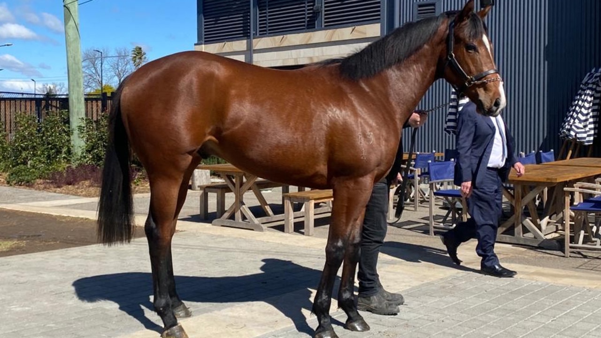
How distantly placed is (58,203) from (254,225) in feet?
16.8

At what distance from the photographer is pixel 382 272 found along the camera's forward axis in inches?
253

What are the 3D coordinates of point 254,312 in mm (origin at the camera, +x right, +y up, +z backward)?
(-361, -1122, -4941)

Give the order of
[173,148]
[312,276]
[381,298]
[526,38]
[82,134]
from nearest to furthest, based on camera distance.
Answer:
1. [173,148]
2. [381,298]
3. [312,276]
4. [526,38]
5. [82,134]

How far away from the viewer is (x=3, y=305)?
510cm

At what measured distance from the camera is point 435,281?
6102 millimetres

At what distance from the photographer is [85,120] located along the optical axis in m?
16.5

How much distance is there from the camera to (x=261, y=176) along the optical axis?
4.47 meters

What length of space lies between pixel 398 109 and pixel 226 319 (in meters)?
2.02

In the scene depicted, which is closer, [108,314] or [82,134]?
[108,314]

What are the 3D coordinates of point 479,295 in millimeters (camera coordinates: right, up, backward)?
(1570, -1109, -5555)

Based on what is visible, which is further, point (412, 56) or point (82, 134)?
point (82, 134)

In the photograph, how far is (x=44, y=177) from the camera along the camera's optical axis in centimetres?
1557

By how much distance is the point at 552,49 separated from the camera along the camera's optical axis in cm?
1295

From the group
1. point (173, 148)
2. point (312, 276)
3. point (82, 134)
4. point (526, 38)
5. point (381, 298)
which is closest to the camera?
point (173, 148)

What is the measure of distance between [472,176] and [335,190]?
2.62 meters

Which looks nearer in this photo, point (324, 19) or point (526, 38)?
point (526, 38)

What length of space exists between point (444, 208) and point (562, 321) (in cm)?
685

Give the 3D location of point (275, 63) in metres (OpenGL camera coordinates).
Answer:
(-0.71, 2.99, -18.00)

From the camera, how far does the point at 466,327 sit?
4590mm

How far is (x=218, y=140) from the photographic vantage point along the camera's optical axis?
4301mm

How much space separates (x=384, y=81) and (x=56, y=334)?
9.54 feet

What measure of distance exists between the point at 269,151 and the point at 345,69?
862mm
